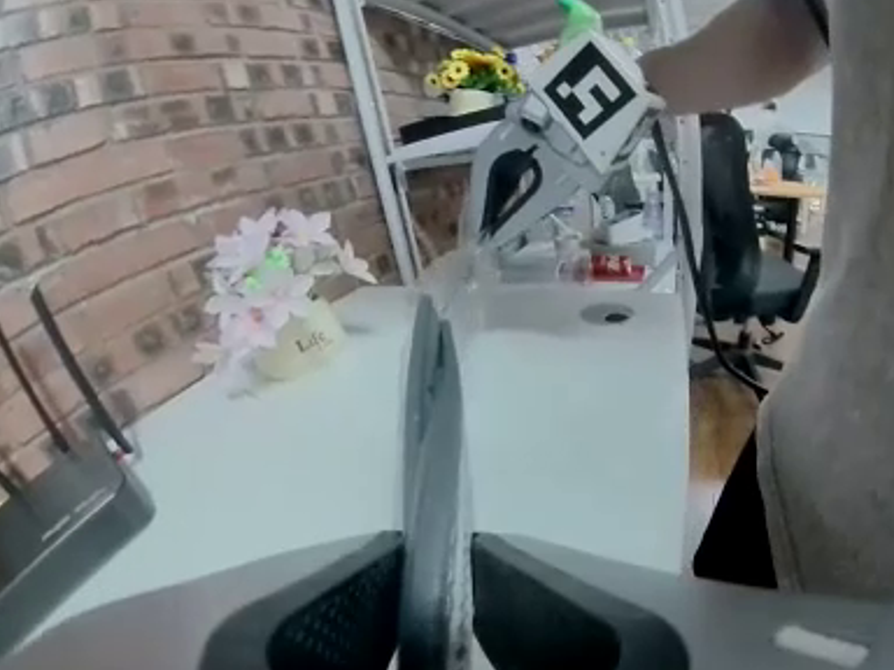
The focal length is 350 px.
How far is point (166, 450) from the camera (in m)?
0.336
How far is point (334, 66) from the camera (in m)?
0.592
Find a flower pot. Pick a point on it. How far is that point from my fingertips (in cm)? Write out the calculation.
Where the fingertips would meet: pixel (453, 520), depth ≈ 11.0 cm
Flower pot: pixel (310, 340), depth ≈ 42.5 cm
Ahead = object depth - fingertip depth = 42.5 - 11.0 = 31.5 cm
Right of the fingertips ≈ -15.6 cm
Down from the fingertips ≈ -7.7 cm
Straight-line distance = √(ahead² + right² + down²) = √(31.5² + (-15.6)² + (-7.7)²) = 36.0 cm
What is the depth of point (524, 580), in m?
0.074
